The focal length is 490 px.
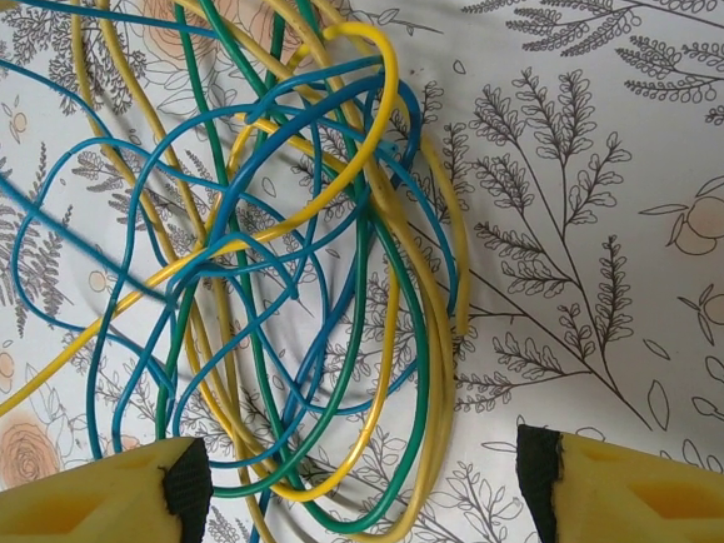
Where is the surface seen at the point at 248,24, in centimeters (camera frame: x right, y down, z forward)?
(-3.5, -7.6, 14.9)

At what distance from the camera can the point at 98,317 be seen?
18.0 cm

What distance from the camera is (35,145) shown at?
188mm

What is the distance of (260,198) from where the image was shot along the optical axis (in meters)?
0.15

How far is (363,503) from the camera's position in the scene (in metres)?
0.14

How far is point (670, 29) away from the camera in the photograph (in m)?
0.11

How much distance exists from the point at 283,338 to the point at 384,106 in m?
0.08

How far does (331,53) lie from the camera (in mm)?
139

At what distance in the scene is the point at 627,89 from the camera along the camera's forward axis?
0.366ft

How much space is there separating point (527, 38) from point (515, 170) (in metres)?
0.03

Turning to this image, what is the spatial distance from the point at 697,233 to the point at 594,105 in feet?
0.12

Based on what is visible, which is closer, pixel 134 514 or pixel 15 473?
pixel 134 514

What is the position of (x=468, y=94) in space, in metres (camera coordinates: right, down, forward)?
(0.027, -0.045, 0.125)

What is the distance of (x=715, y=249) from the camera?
107 mm

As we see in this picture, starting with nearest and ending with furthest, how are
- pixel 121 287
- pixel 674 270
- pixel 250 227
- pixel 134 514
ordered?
1. pixel 134 514
2. pixel 674 270
3. pixel 250 227
4. pixel 121 287

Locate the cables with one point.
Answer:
(283, 259)

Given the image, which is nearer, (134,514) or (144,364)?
(134,514)

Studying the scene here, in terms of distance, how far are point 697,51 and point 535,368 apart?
80 millimetres
